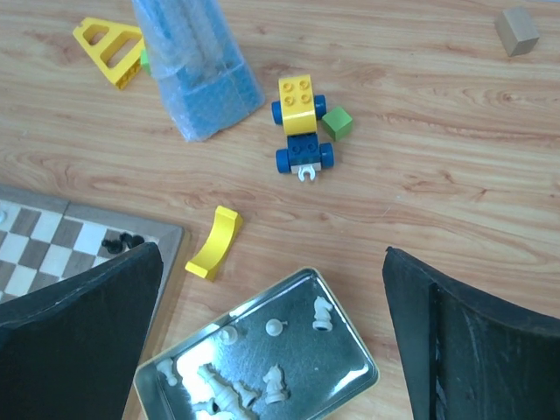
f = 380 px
[INFO] point (341,220) vs point (38,173) nearer: point (341,220)
[INFO] depth of point (525,89) (mm): 424
[INFO] larger camera distance point (559,227) or point (45,31): point (45,31)
[INFO] point (238,87) depth (mm): 421
[INFO] point (301,146) depth from viewpoint (mm): 386
[INFO] d(point (38,173), point (341,220)) (mm): 384
